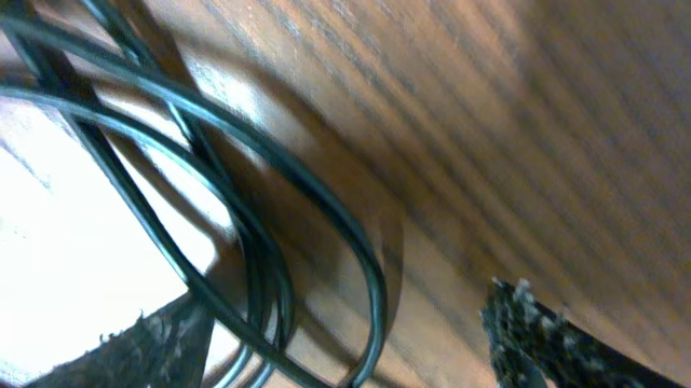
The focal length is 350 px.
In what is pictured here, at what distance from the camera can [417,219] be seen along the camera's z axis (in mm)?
92

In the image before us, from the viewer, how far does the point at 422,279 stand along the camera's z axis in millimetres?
99

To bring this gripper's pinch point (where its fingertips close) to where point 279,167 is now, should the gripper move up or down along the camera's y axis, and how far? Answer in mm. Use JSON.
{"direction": "up", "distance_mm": 41}

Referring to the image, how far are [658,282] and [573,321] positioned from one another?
2.5 centimetres

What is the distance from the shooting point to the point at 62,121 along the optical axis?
0.08 m

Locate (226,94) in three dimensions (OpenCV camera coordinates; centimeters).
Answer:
(-2.7, -2.3, 8.2)

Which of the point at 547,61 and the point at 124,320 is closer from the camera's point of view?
the point at 547,61

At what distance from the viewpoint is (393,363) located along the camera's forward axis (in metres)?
0.11

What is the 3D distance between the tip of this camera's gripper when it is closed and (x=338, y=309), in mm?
7

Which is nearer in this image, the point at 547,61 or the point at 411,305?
the point at 547,61

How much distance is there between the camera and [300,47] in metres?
0.08

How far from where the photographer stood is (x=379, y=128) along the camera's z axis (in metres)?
0.08

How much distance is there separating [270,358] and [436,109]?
0.08 metres

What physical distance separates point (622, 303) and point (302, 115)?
105 mm

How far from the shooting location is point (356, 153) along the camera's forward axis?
0.09 meters

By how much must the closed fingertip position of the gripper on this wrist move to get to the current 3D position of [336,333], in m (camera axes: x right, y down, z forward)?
(-0.002, 0.008, 0.010)

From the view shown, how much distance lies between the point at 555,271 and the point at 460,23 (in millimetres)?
71

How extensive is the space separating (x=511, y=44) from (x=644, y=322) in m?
0.09

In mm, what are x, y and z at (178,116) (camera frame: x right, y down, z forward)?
(-38, -18, 82)

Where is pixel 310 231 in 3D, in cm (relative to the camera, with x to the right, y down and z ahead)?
(-0.8, 1.0, 9.4)

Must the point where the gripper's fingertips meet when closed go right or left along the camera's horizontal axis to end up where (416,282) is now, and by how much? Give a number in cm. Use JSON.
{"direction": "right", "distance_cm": 2.1}

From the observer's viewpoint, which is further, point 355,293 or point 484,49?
point 355,293

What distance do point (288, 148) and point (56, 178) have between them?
0.200 ft

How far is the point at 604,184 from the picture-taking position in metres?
0.09

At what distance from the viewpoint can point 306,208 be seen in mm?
92
